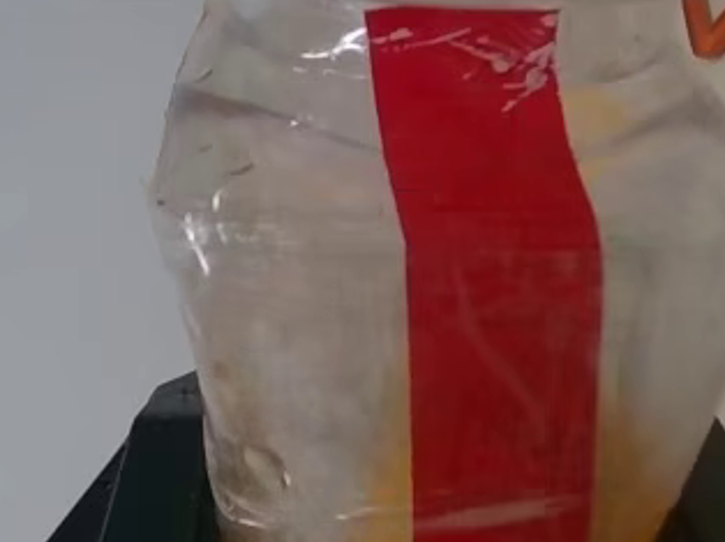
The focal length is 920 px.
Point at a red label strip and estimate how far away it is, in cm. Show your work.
Pixel: (495, 211)
Opposite edges: (411, 433), (594, 427)
Size in pixels = √((594 - 411)² + (433 - 427)²) = 183 px
Actual size ≈ 1.2 cm
Depth = focal length × actual size / size in pixels = 920 × 1.2 / 183 = 6.0 cm
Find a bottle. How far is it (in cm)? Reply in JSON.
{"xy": [520, 425], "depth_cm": 5.9}
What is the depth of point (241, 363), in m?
0.062
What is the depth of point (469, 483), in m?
0.061
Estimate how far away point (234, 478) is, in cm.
6.6
